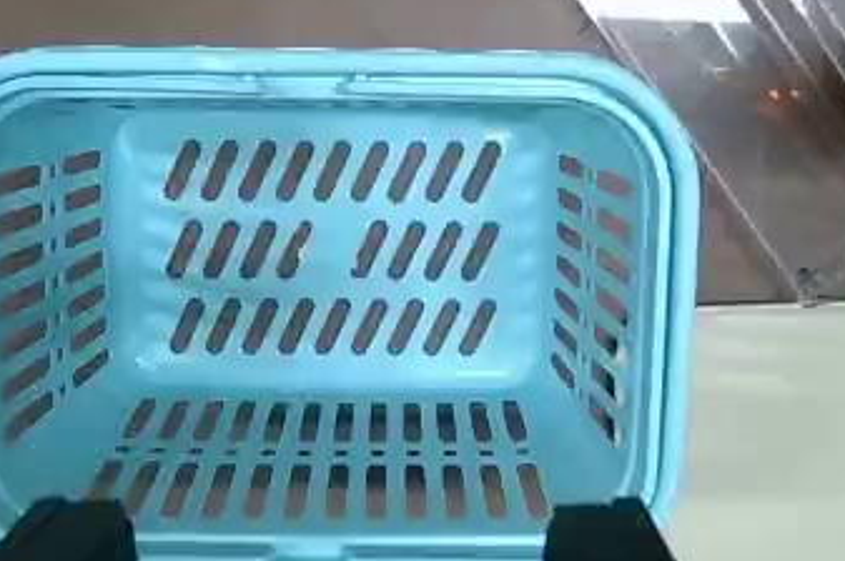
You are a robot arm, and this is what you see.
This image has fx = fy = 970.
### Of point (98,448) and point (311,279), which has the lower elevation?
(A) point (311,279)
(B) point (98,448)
(A) point (311,279)

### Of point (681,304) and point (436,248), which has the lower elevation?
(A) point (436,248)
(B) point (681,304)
(A) point (436,248)

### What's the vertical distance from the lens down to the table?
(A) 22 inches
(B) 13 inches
(A) 22 inches

